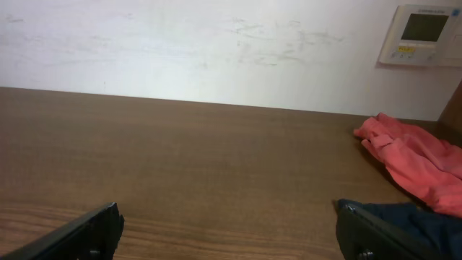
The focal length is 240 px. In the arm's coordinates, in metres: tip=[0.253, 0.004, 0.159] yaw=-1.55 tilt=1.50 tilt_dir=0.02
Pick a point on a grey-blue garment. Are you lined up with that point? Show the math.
Grey-blue garment: at (435, 227)
Going straight down, the gripper lands: below the picture
Error right in the picture ≈ 0.263 m
Error up in the picture ≈ 0.129 m
Picture right, in the arm's axes = (cos(yaw), sin(yaw)) = (cos(-1.55), sin(-1.55)) = (0.021, -1.000)
Picture up, in the arm's axes = (-sin(yaw), cos(yaw)) = (1.000, 0.021)
Move = error right × picture right + error up × picture up = 0.263 × (0.021, -1.000) + 0.129 × (1.000, 0.021) = (0.135, -0.260) m
Target = tip + move = (0.253, 0.004) + (0.135, -0.260) = (0.388, -0.256) m
Distance to move = √(0.135² + (-0.260)²) = 0.293 m
Lined up (within 0.02 m)? 0.293 ≥ 0.02, so no
